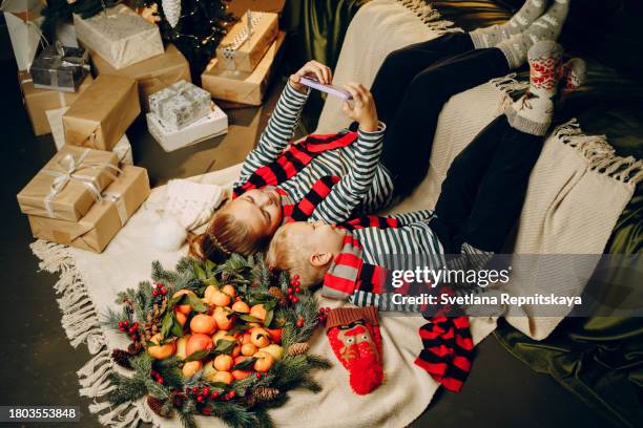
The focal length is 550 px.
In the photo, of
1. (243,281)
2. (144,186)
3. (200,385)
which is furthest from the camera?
(144,186)

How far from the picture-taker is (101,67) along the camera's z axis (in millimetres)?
2145

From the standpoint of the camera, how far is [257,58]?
2.30 metres

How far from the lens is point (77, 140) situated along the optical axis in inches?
72.1

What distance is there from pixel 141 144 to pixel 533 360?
5.09 feet

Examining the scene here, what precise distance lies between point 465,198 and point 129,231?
102cm

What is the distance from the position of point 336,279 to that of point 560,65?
775 mm

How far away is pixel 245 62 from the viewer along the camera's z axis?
2.24 metres

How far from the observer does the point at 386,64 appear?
1.72m

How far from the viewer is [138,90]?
212cm

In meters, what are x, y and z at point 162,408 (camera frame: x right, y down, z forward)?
(-0.35, 0.43, 1.22)

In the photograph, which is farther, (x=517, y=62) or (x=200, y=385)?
(x=517, y=62)

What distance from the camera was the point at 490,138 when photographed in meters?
1.42

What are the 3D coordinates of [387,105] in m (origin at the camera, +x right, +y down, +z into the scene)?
(0.21, -0.34, 1.74)

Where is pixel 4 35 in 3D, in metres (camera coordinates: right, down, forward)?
(-1.37, -0.78, 2.39)

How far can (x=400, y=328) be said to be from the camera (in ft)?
4.88

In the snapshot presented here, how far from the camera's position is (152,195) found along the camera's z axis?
1835 millimetres

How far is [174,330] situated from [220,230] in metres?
0.29

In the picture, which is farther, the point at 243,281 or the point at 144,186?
the point at 144,186

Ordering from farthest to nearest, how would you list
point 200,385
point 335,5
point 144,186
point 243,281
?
point 335,5 > point 144,186 > point 243,281 > point 200,385

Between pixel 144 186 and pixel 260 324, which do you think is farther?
pixel 144 186

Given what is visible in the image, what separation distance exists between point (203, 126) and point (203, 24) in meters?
0.47

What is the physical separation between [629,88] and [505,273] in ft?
2.06
